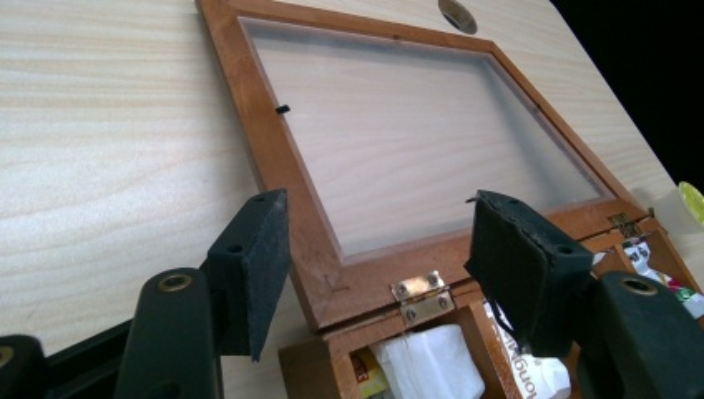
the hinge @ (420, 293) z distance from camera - 134 mm.
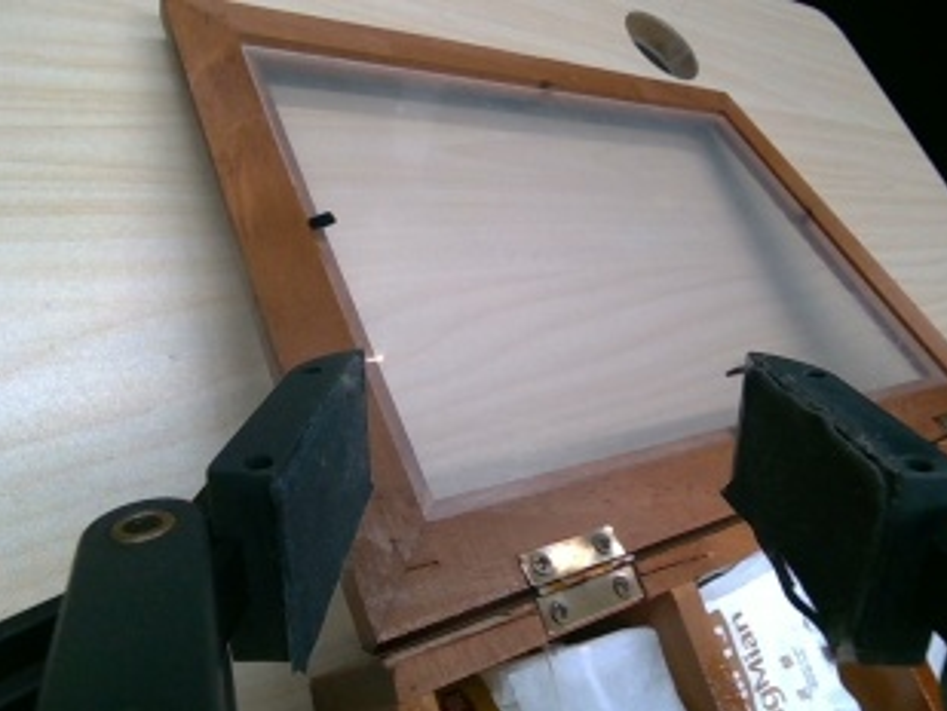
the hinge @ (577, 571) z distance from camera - 130 mm.
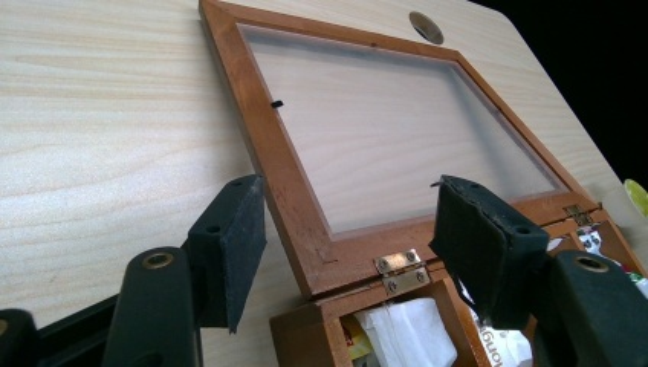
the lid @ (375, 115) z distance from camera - 255 mm.
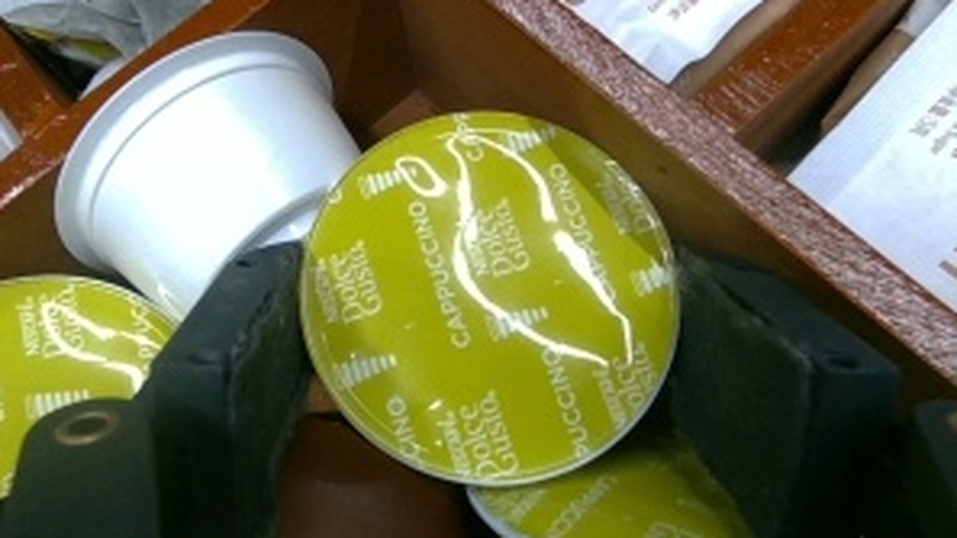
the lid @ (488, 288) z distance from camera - 82 mm.
